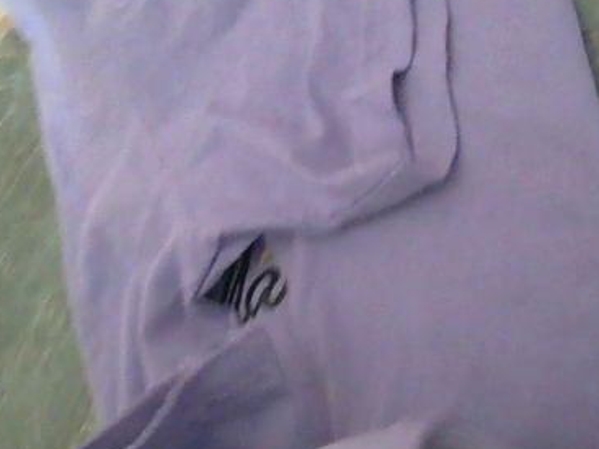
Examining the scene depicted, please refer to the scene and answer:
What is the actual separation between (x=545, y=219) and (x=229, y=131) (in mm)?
145

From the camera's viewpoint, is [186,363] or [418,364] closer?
[418,364]

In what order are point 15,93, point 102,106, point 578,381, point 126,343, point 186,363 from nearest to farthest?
point 578,381 → point 186,363 → point 126,343 → point 102,106 → point 15,93

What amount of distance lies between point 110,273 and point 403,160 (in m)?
0.17

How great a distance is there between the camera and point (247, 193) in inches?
10.50

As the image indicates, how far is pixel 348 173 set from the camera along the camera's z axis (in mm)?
234

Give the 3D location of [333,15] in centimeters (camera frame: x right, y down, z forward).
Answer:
(1.4, -7.9, 25.1)

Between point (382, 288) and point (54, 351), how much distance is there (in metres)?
0.20

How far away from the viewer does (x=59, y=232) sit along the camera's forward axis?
1.168ft

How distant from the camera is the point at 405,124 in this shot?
0.22 meters

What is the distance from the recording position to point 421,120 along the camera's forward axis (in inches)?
8.54

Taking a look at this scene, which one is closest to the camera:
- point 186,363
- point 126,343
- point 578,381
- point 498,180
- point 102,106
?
point 578,381

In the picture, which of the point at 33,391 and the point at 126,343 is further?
the point at 33,391

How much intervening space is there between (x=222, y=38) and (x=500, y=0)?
0.13 metres

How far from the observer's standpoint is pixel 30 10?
0.36 meters

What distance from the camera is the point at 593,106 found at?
7.04 inches

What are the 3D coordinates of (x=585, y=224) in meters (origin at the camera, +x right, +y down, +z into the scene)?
(0.082, 0.000, 0.175)

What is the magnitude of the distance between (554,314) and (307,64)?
0.14 meters

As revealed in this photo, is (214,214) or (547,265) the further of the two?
(214,214)

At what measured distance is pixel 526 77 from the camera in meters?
0.19

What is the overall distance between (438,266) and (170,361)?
0.13 metres

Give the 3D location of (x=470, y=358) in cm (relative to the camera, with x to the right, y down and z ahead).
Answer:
(5.3, 4.2, 19.2)

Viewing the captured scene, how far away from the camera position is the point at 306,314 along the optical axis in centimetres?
23.8
